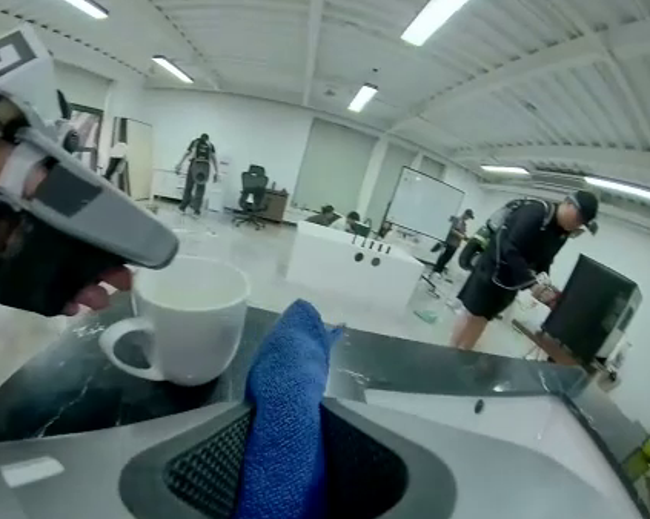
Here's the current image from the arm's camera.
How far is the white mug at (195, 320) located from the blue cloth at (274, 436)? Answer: 0.08 m
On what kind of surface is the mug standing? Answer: The mug is standing on a dark, glossy countertop with pale veining.
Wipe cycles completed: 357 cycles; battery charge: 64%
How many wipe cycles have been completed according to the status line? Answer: According to the status line, 357 wipe cycles have been completed.
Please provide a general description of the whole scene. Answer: The view shows a blue cloth held in a gripper in front of a dark countertop, with a white mug to the left and a light-coloured basin to the right. Behind it is a large white room in which several people are present, along with an office chair and a whiteboard.
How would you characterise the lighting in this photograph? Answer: Bright, from overhead ceiling lights.
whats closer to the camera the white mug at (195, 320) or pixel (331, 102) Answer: the white mug at (195, 320)
